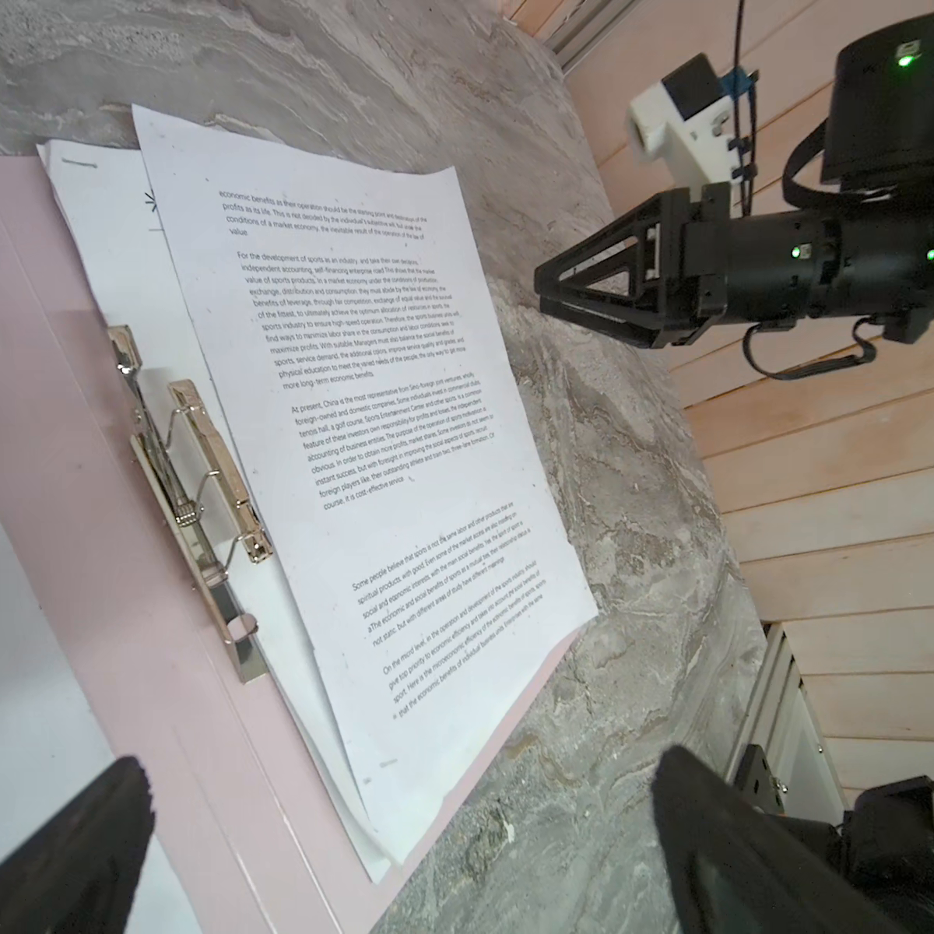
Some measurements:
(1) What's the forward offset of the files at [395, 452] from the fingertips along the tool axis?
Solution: Counting only the direction the gripper points, the files at [395, 452] are ahead of the jaw tips by 19.5 cm.
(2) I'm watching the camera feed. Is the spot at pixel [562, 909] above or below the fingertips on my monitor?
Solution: In the photo, the spot at pixel [562, 909] is below the fingertips.
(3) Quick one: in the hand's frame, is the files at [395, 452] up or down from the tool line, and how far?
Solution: For the arm to point straight at the files at [395, 452], its up/down shift in the gripper frame is 2.6 cm down.
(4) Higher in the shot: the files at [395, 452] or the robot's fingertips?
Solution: In the shot, the files at [395, 452] appears higher than the robot's fingertips.
